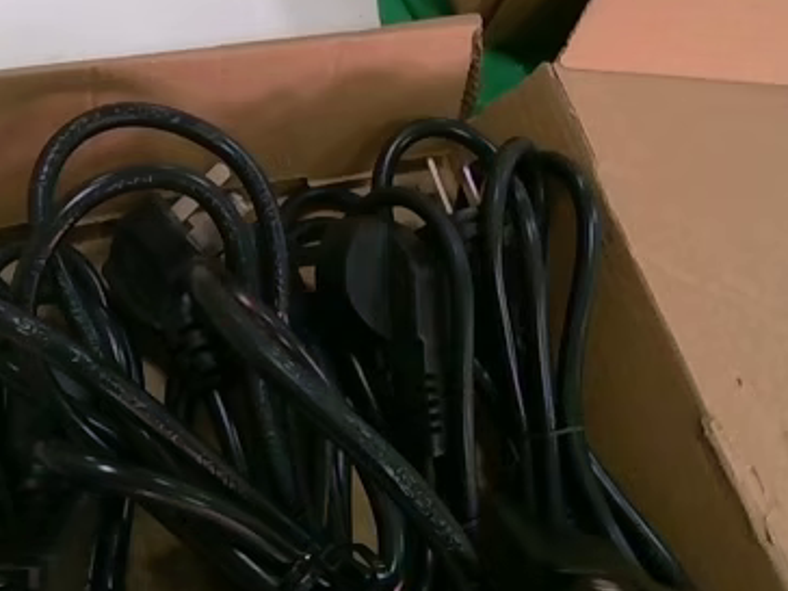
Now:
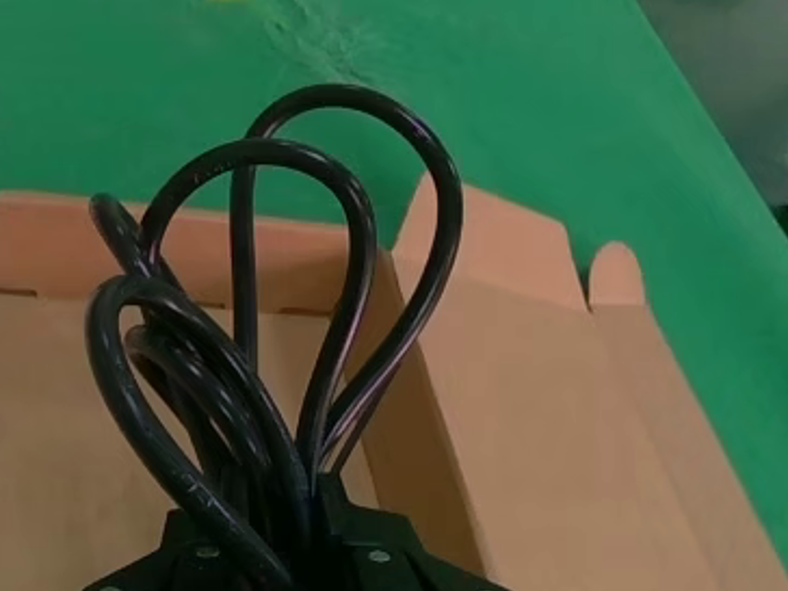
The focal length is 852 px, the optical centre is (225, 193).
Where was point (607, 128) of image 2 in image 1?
out of view
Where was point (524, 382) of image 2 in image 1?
out of view
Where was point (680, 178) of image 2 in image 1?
out of view
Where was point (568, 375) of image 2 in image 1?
out of view
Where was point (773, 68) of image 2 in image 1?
out of view
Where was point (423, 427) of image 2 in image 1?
out of view
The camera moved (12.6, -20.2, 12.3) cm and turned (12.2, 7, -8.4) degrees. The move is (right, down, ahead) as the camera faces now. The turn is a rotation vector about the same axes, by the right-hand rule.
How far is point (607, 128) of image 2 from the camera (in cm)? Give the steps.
In image 1: out of view, so can't triangulate
Estimated depth: about 61.9 cm
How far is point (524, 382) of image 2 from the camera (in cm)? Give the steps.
In image 1: out of view, so can't triangulate
Estimated depth: about 40.8 cm
